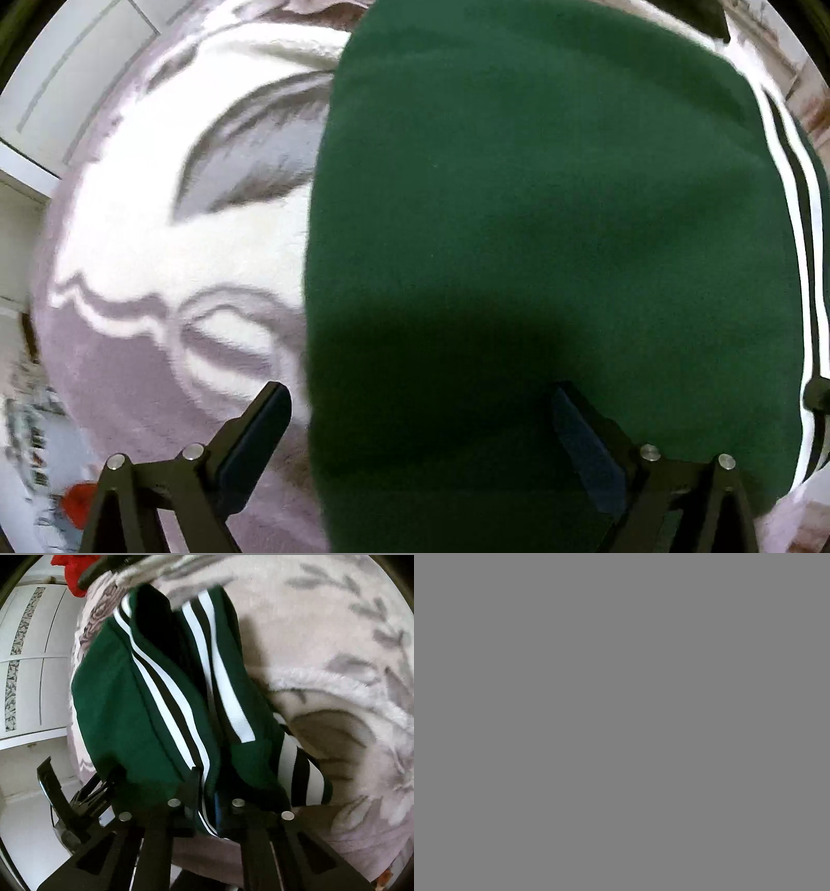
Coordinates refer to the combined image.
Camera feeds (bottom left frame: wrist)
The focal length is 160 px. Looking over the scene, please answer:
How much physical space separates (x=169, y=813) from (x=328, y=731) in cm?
19.0

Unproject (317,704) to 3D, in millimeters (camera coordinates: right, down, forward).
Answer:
(134, -31, 159)

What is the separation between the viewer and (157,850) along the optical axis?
46 millimetres

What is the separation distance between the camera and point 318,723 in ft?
0.518

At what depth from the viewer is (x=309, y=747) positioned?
160mm

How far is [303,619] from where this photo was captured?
15.1 centimetres

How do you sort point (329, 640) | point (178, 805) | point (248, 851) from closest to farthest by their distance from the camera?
1. point (248, 851)
2. point (178, 805)
3. point (329, 640)

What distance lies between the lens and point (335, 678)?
147 mm

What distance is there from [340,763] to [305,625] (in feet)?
0.617

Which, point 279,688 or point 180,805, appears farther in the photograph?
point 279,688

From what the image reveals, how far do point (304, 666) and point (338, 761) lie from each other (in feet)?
0.419

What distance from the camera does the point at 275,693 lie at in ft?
0.576

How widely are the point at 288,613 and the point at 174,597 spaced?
20.4cm

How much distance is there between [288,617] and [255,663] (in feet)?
0.294

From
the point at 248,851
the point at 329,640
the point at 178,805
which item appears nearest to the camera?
the point at 248,851

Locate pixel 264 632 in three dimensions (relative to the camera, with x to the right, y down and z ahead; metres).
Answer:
(0.079, -0.136, 0.183)

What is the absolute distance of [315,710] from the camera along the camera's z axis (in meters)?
0.159

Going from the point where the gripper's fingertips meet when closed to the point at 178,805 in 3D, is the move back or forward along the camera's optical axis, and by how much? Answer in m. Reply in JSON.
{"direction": "back", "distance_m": 0.055}

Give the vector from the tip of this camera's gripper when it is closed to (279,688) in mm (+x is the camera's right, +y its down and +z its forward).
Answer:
(86, -87, 43)

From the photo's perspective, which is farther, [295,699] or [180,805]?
[295,699]

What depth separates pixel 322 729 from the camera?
0.156 metres

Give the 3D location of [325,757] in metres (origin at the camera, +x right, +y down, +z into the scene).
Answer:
(0.144, 0.034, 0.153)

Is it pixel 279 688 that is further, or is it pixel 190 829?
pixel 279 688

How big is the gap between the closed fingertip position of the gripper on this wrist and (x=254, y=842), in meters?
0.081

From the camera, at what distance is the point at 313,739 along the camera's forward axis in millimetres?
159

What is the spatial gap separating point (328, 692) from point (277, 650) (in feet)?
0.286
